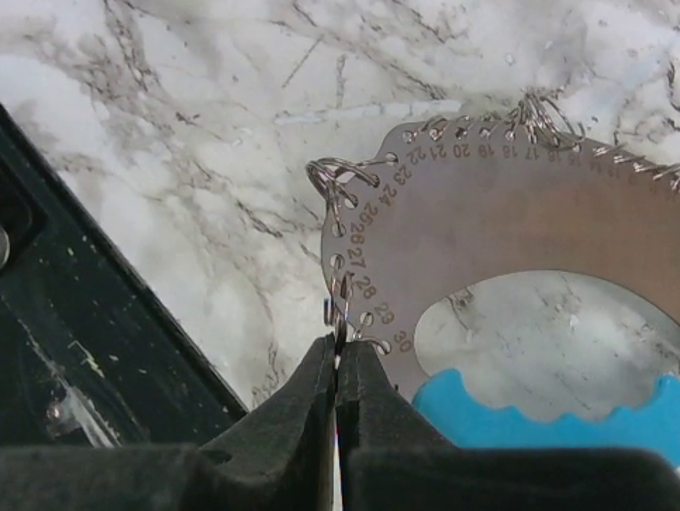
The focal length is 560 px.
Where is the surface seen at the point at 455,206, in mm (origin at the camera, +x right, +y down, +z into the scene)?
(38, -16, 180)

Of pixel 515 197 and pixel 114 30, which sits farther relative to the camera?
pixel 114 30

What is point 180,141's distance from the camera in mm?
296

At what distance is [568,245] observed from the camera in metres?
0.189

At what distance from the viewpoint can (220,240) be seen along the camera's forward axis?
284 mm

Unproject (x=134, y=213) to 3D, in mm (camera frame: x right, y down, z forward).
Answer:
(-109, -22, 301)

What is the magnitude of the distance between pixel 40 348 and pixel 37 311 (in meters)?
0.021

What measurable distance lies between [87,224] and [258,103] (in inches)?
4.66

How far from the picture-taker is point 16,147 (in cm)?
33.0

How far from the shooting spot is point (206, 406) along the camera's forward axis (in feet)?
0.918

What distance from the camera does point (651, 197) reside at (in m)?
0.195

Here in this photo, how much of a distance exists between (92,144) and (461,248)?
227mm

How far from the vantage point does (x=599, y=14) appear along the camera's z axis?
240 mm

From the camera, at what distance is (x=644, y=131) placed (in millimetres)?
230

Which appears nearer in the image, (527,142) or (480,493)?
(480,493)

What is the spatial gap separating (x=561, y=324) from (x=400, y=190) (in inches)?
4.19

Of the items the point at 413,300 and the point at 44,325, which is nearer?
the point at 413,300
